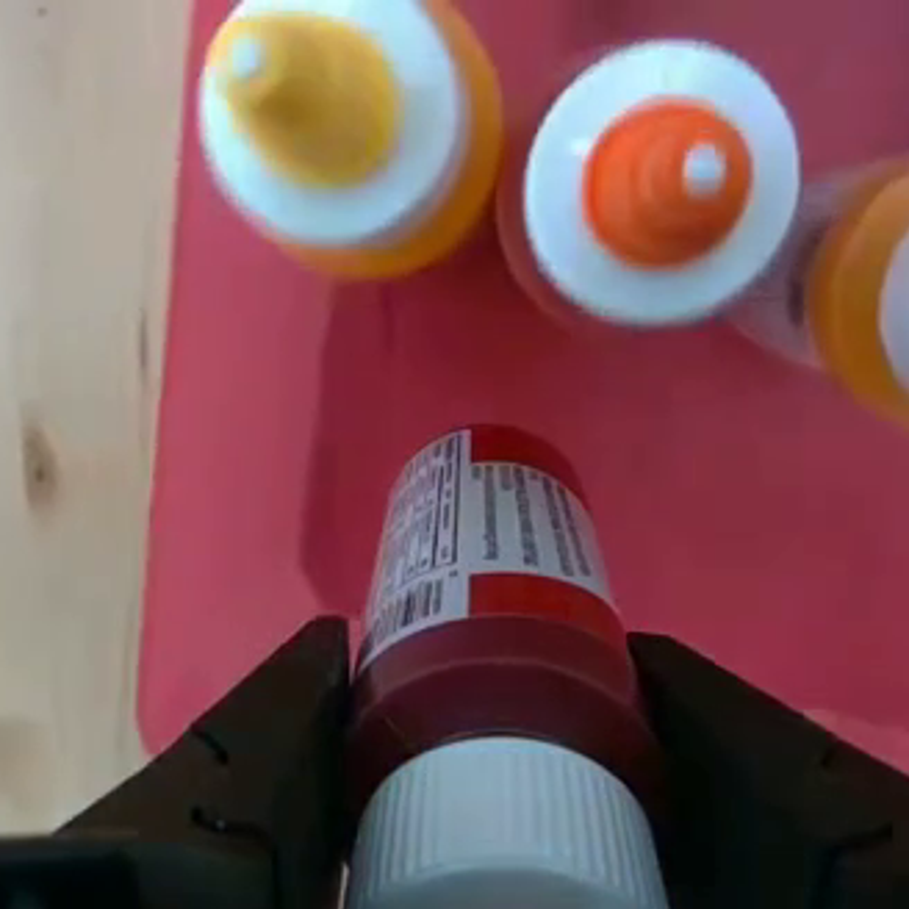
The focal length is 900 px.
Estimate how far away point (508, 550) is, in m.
0.10
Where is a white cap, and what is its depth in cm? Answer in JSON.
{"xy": [505, 846], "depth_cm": 6.4}
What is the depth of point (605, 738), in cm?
7.7
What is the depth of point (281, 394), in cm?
21.7
